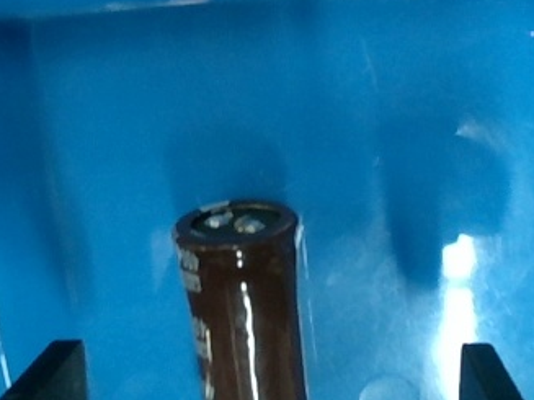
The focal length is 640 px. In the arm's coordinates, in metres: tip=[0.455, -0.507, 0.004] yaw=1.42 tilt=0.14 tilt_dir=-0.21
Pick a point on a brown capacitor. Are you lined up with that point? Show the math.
Brown capacitor: pixel (245, 337)
Going straight down, the gripper lands at: (272, 378)
Gap right in the picture ≈ -0.004 m
Gap up in the picture ≈ 0.022 m
Picture right, in the arm's axes = (cos(yaw), sin(yaw)) = (cos(1.42), sin(1.42)) = (0.150, 0.989)
Picture up, in the arm's axes = (-sin(yaw), cos(yaw)) = (-0.989, 0.150)
Move = gap right × picture right + gap up × picture up = -0.004 × (0.150, 0.989) + 0.022 × (-0.989, 0.150) = (-0.022, -0.001) m
Goal = tip + move = (0.455, -0.507) + (-0.022, -0.001) = (0.433, -0.508) m
Distance to move = √((-0.022)² + (-0.001)²) = 0.022 m
Lined up (within 0.02 m)? 0.022 ≥ 0.02, so no
